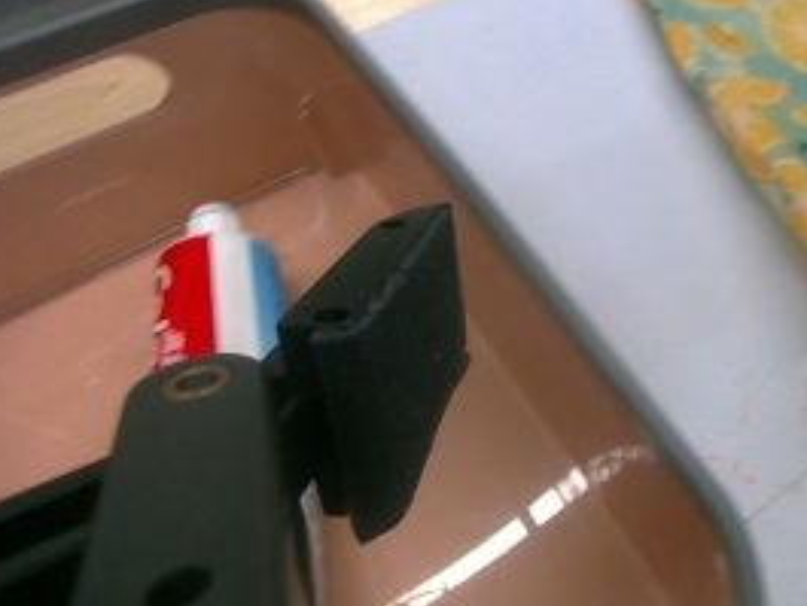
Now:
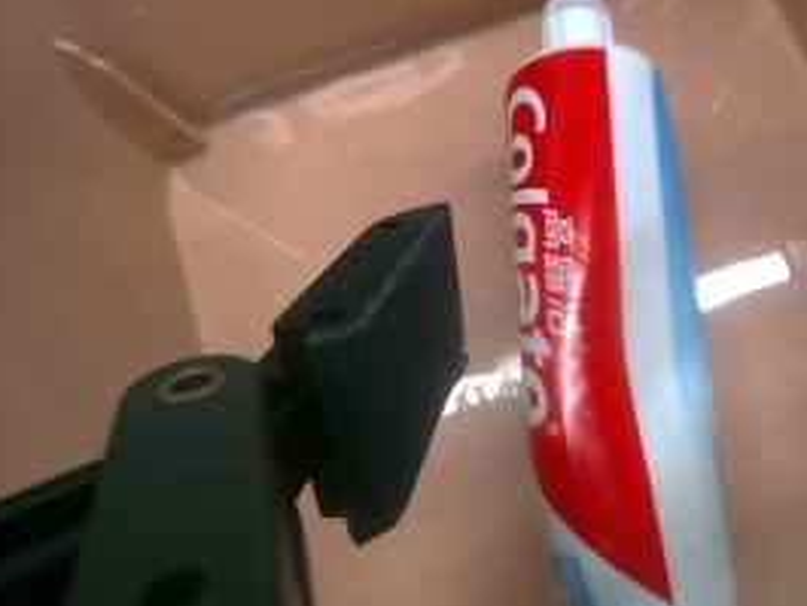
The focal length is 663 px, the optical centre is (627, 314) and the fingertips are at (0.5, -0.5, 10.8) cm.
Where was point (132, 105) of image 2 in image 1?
out of view
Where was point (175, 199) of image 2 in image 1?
out of view
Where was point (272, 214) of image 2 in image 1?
[12, 397]
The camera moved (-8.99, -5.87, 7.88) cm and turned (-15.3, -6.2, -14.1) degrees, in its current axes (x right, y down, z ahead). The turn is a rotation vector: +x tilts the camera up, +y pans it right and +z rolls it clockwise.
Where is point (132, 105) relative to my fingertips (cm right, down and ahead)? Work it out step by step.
Same point in image 1: out of view, so can't triangulate
Depth ≈ 17.1 cm
Right of the camera ≈ -12.9 cm
Down from the camera ≈ -5.5 cm
From the fingertips = (right, down, depth) - fingertips = (-12.9, -5.5, 17.1) - (0.5, -0.5, 10.8) = (-13.4, -5.0, 6.3) cm
Between the fingers? no
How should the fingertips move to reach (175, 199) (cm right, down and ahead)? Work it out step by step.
Same point in image 1: out of view, so can't triangulate
Depth ≈ 17.7 cm
Right of the camera = (x - centre x) * depth / focal length = (175 - 627) * 17.7 / 663 = -12.1 cm
Down from the camera = (y - centre y) * depth / focal length = (199 - 314) * 17.7 / 663 = -3.1 cm
From the fingertips = (right, down, depth) - fingertips = (-12.1, -3.1, 17.7) - (0.5, -0.5, 10.8) = (-12.6, -2.6, 6.9) cm
Between the fingers? no
